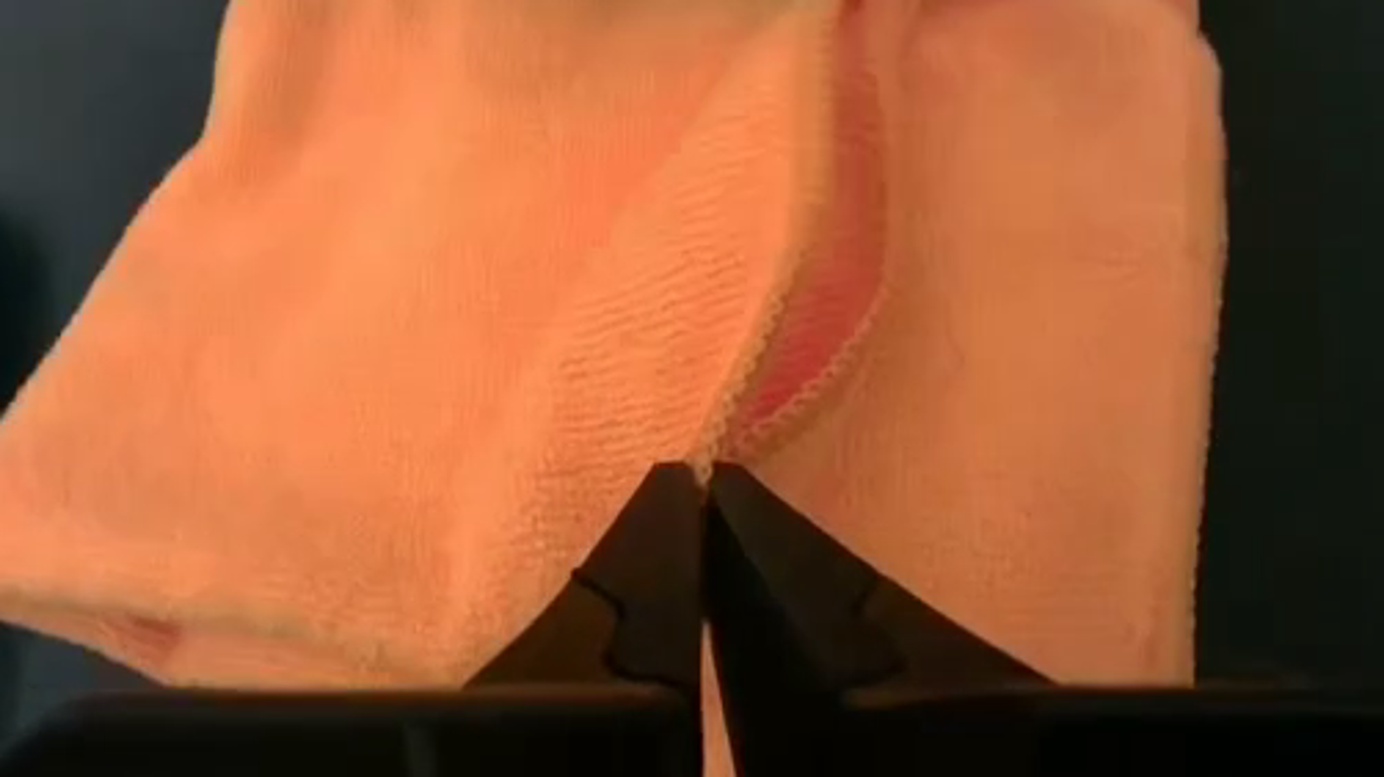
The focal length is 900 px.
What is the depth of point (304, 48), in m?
0.21
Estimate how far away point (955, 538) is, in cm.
12.9
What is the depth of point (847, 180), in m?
0.14
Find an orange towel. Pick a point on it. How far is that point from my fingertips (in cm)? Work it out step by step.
Where the fingertips would meet: pixel (702, 513), depth ≈ 11.0 cm
Orange towel: pixel (627, 205), depth ≈ 16.6 cm
Forward = object depth − fingertip depth = 16.6 − 11.0 = 5.6 cm
Right of the fingertips ≈ -0.9 cm
Down from the fingertips ≈ -4.7 cm
Distance = √(forward² + right² + down²) = √(5.6² + (-0.9)² + (-4.7)²) = 7.4 cm
